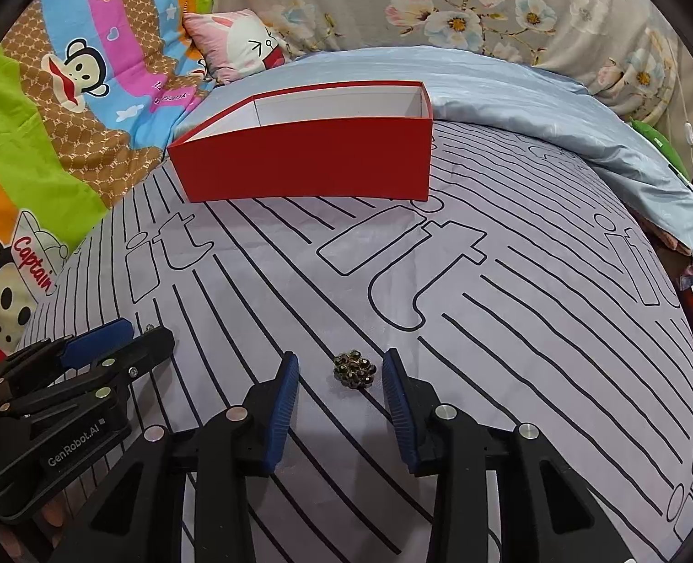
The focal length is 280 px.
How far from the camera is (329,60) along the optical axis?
741 mm

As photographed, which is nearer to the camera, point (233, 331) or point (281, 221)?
point (233, 331)

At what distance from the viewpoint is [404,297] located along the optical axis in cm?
14.9

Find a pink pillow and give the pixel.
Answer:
[244, 42]

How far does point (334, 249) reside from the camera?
177mm

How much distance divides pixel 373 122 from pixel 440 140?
0.519 ft

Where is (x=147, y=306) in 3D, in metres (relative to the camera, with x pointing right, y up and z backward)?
(-0.140, -0.017, -0.164)

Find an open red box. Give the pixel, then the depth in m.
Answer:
(307, 161), 0.195 m

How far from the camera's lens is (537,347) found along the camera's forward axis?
118 millimetres

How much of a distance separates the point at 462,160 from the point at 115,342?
1.066 ft

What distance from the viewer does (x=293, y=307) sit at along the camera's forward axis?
152mm

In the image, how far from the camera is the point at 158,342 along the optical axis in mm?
125

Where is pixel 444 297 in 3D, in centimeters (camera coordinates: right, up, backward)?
(5.3, -0.8, -14.6)

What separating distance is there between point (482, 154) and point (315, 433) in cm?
29.3

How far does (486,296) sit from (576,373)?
0.068 m

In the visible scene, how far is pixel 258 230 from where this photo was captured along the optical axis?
0.654 feet

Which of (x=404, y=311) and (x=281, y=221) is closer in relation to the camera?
(x=404, y=311)

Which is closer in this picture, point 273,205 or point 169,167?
point 273,205

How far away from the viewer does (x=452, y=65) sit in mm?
626
